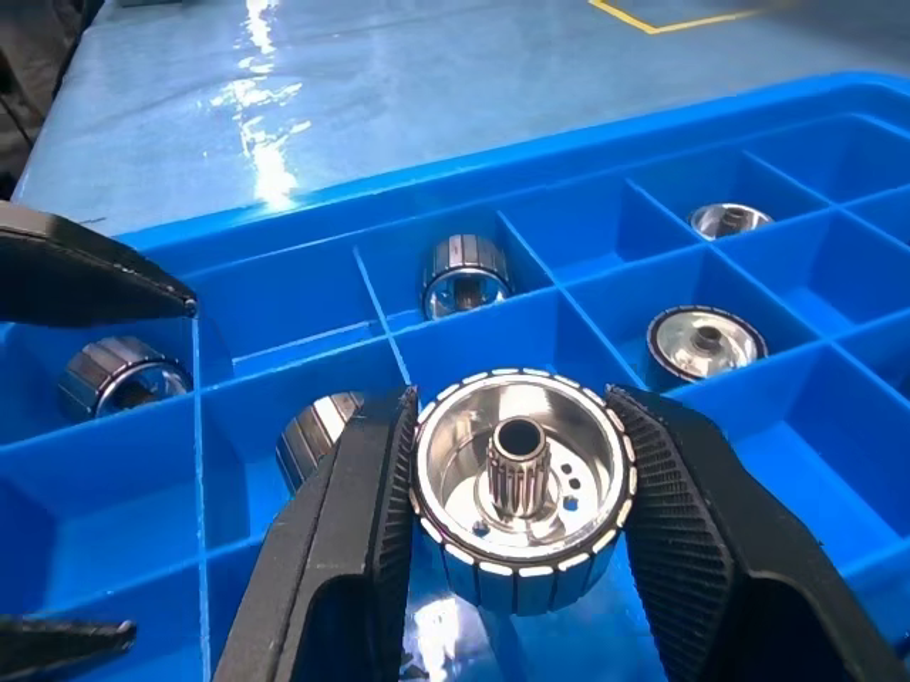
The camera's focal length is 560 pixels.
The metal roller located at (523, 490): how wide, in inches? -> I'd estimate 1.3 inches.
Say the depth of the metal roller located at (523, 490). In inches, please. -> 3.2 inches.
